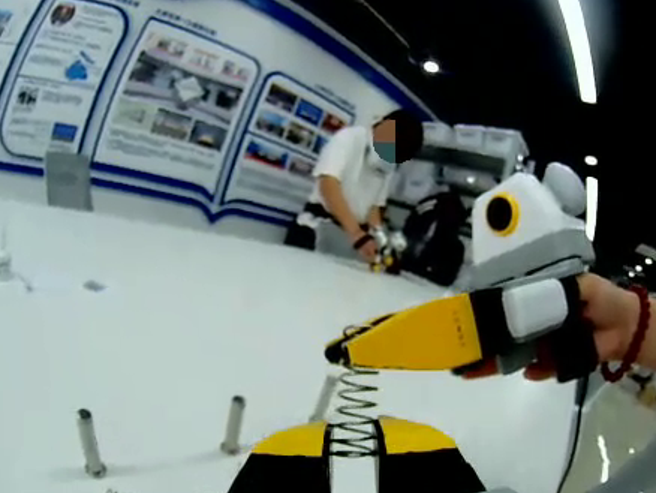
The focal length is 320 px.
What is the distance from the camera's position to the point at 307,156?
105.61 inches

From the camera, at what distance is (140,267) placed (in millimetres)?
549

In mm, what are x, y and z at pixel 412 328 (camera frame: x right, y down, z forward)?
(29, 28, 104)

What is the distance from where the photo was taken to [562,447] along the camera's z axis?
31.4 cm

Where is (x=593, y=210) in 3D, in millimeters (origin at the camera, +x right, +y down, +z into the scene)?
(3903, -631, 3462)

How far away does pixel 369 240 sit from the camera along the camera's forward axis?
1435 mm

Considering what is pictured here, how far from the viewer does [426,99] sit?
3422 millimetres

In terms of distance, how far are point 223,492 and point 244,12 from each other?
8.637ft

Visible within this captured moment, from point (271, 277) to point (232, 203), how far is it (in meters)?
1.73

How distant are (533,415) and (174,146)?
7.567 ft

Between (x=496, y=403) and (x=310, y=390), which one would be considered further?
(x=496, y=403)

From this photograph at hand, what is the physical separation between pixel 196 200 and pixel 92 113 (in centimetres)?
103.0

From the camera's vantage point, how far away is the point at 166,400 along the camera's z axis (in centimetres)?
24.9

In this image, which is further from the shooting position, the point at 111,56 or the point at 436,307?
the point at 111,56

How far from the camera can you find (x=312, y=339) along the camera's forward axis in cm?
50.6

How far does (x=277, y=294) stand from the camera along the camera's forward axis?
683 millimetres

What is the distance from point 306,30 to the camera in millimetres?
2219

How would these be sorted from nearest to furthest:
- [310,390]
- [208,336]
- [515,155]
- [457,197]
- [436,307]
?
[436,307], [310,390], [208,336], [515,155], [457,197]

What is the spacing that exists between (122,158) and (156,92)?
19.19 inches

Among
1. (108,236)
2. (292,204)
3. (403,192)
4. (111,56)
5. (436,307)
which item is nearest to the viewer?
(436,307)

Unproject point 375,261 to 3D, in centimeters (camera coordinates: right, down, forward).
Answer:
(21.6, 6.8, 144.5)

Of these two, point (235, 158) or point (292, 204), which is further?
point (292, 204)

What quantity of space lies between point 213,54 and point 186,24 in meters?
0.33
